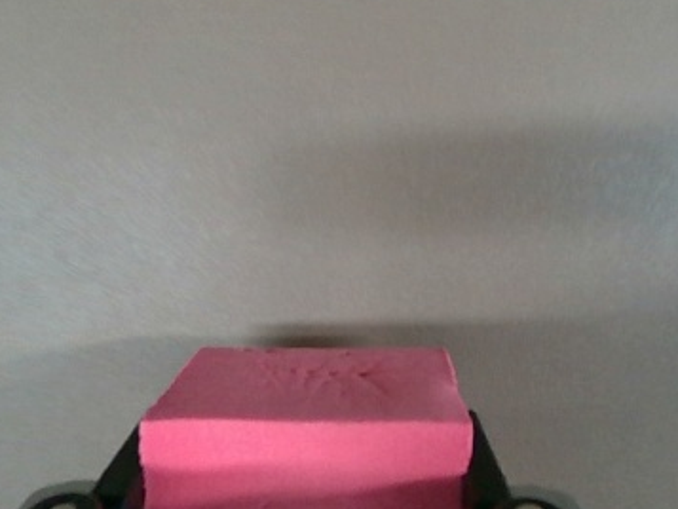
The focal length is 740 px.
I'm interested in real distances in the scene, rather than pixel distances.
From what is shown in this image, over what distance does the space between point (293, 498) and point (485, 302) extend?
102mm

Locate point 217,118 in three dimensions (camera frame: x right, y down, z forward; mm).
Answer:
(-36, -40, 216)

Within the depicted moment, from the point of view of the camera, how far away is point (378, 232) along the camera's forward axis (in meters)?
0.22

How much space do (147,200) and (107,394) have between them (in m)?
0.06

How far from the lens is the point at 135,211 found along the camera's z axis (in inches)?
8.58

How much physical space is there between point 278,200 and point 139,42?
0.06 metres

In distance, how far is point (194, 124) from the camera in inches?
8.52

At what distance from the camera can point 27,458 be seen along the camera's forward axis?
8.74 inches

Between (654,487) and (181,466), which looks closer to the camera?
(181,466)

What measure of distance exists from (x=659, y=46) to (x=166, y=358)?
0.17 m

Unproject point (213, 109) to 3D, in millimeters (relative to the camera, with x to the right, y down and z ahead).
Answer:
(-37, -43, 216)

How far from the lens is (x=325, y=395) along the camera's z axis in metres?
0.15

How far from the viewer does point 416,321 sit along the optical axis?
219 mm

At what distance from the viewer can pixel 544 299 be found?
21.8 centimetres

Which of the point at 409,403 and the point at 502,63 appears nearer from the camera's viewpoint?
the point at 409,403

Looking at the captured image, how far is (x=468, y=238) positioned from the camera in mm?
218

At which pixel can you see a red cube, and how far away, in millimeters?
(306, 490), 136 millimeters
